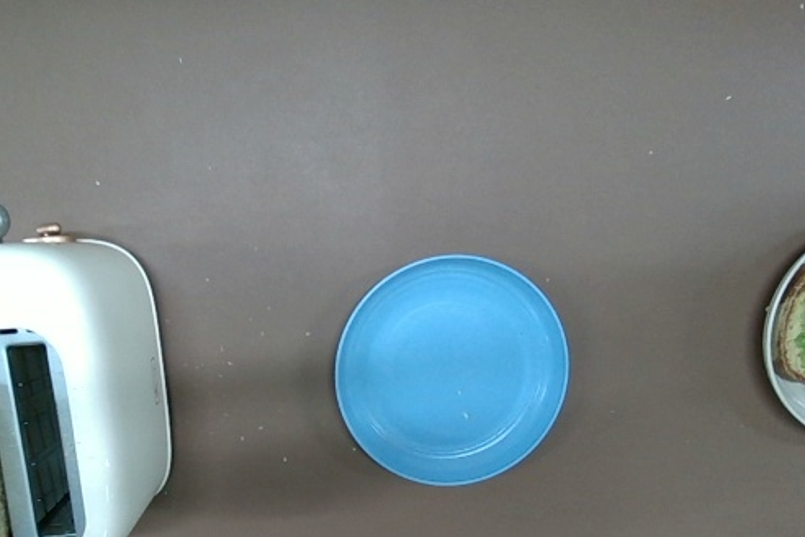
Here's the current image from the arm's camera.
Which sits further from the lens, the blue plate or the toaster?
Answer: The blue plate
Could you tell me the width of the blue plate?
Answer: 19.8 cm
How far would I have to move to get from the toaster at pixel (49,313) to the blue plate at pixel (452,351) in a straight line?
Answer: 32.6 cm
